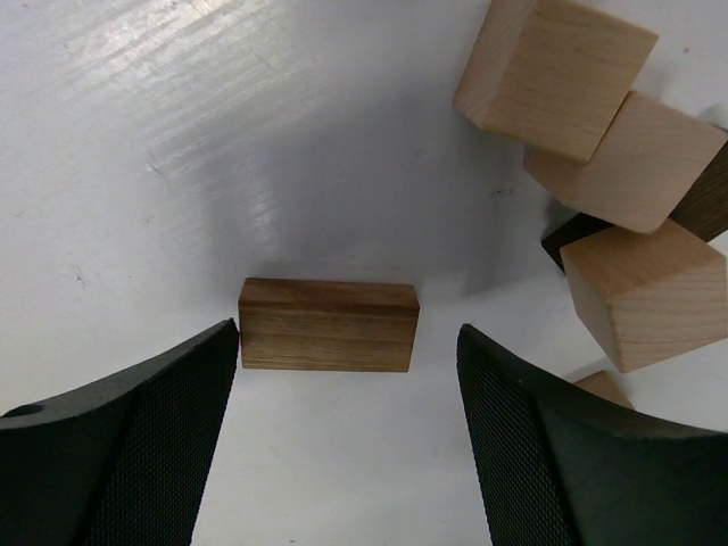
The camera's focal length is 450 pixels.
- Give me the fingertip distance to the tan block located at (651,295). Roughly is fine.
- The tan block located at (651,295) is 9 cm away.
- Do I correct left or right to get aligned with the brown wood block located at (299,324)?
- Left, I think.
